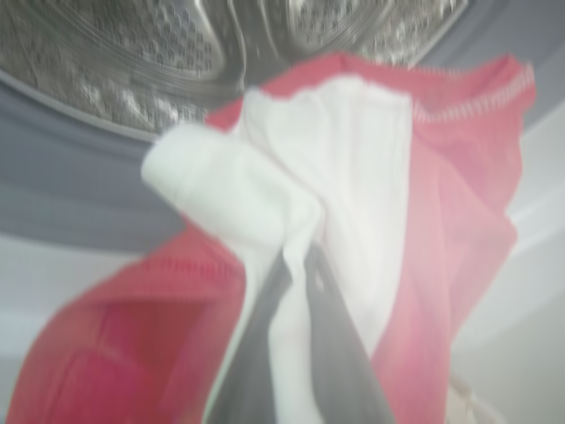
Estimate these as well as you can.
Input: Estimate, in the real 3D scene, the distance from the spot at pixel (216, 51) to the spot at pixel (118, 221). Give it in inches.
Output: 13.0 in.
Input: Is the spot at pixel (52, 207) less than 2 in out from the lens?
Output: No.
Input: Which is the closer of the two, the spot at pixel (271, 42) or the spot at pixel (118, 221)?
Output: The spot at pixel (118, 221).
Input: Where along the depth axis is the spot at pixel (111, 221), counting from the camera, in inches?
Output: 4.9 in.
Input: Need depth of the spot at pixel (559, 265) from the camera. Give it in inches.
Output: 6.8 in.
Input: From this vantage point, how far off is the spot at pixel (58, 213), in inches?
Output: 4.6 in.
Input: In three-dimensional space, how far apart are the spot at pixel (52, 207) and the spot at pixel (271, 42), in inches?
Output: 13.8 in.
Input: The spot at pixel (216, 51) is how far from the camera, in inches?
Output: 14.7 in.
